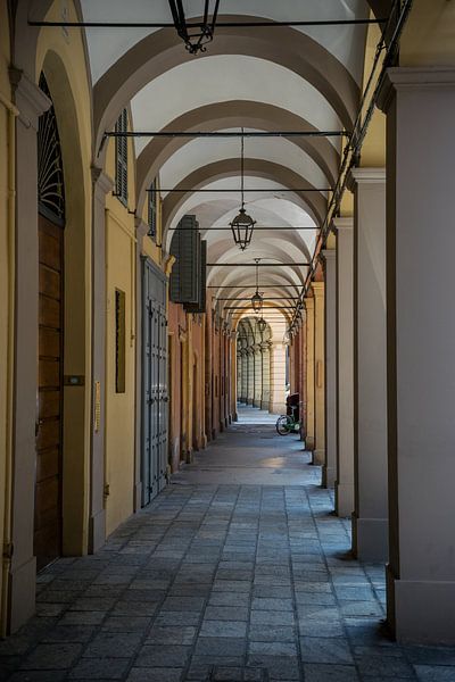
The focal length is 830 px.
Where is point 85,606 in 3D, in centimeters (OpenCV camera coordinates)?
(-104, 196, 609)

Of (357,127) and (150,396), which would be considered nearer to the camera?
(357,127)

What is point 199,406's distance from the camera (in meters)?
21.0

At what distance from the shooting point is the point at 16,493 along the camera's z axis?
5.49 metres

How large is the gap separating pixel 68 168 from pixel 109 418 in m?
2.79

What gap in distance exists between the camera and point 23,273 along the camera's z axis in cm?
563

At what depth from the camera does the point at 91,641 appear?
17.1ft

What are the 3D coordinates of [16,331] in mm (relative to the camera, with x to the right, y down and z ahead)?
(-1400, -64, 5477)

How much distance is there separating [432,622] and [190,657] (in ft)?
5.10

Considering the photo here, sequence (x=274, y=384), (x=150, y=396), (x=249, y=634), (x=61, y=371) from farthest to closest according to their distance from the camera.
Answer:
(x=274, y=384), (x=150, y=396), (x=61, y=371), (x=249, y=634)

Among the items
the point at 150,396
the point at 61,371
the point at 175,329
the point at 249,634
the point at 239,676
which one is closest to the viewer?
the point at 239,676

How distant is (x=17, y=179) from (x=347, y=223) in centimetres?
534

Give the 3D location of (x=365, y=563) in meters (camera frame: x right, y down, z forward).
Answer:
(1.28, 2.06, 7.65)

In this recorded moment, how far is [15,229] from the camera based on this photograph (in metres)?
5.48

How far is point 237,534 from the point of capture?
9141 millimetres

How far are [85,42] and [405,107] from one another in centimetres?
387

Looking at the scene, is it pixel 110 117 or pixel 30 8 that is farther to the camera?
pixel 110 117

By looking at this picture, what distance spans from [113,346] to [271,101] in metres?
3.99

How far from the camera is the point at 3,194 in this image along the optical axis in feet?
17.5

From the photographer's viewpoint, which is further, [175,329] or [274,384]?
[274,384]

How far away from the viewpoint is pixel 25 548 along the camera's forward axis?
5.69 metres

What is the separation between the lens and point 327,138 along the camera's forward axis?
36.1 feet

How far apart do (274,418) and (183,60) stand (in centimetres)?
3168
